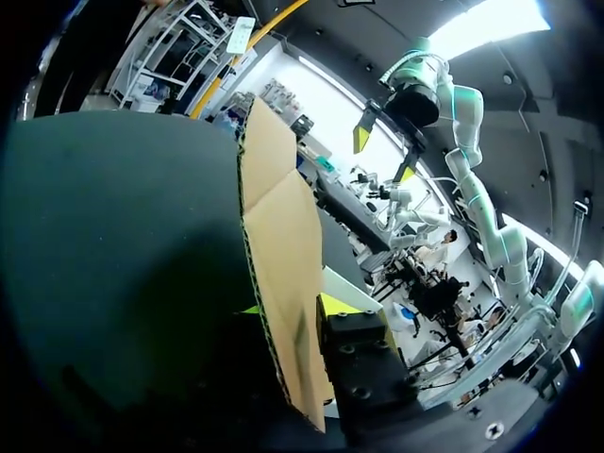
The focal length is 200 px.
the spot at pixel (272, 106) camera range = 4.26 m.
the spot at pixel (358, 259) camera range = 1.58 m.
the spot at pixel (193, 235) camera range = 0.20 m.
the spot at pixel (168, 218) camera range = 0.18 m.
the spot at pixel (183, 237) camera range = 0.18 m.
